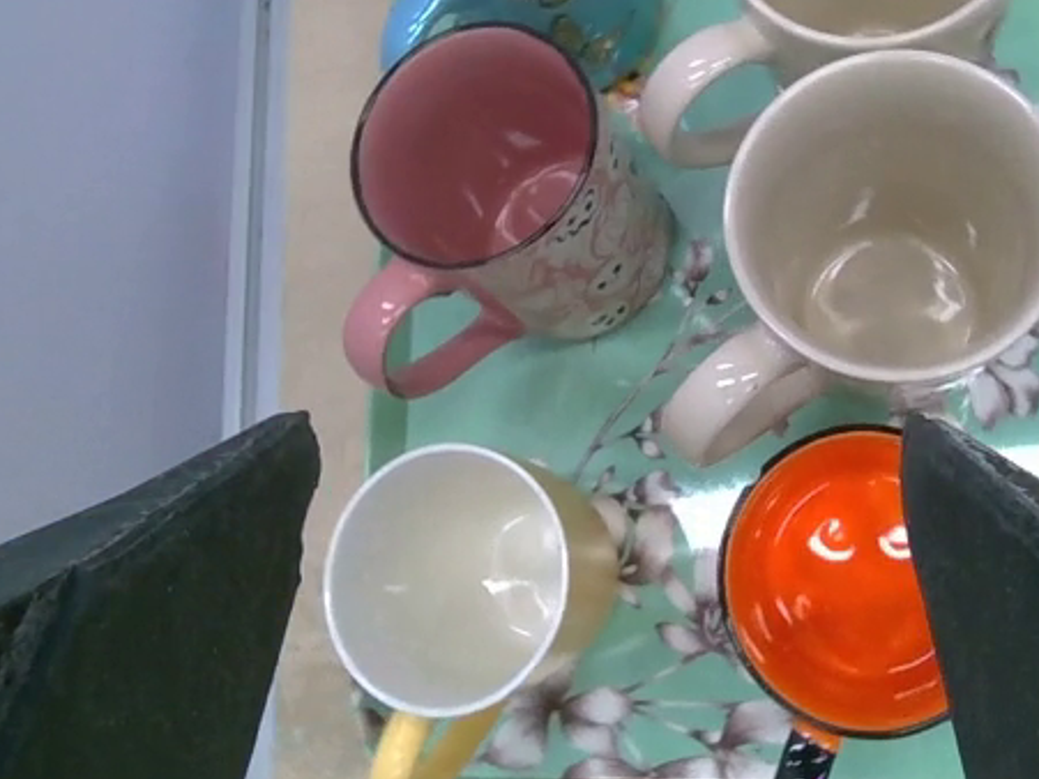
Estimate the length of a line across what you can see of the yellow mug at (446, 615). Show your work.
True size ≈ 8.7 cm
Edge pixels: (343, 514), (521, 689)
Size in the image = √((521 − 343)² + (689 − 514)²) = 250 px
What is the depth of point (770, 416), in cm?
29.9
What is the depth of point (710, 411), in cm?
27.7
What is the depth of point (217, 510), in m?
0.11
